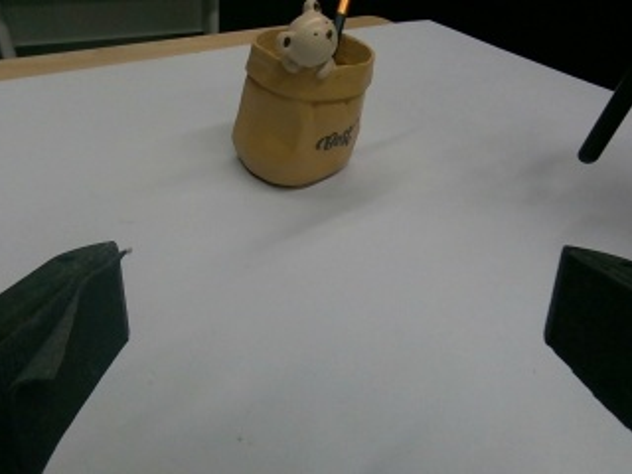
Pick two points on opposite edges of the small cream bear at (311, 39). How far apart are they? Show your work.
Real size ≈ 3.0 cm
Opposite edges: (277, 39), (336, 39)
Size in pixels = 336 − 277 = 59 px
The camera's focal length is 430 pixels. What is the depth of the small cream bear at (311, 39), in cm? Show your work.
Distance = focal length × real size / size in pixels = 430 × 3.0 / 59 = 21.9 cm
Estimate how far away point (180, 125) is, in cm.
32.3
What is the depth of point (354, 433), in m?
0.16
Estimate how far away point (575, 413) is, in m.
0.18
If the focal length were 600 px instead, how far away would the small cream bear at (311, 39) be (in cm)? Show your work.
Distance = focal length × real size / size in pixels = 600 × 3.0 / 59 = 30.5 cm
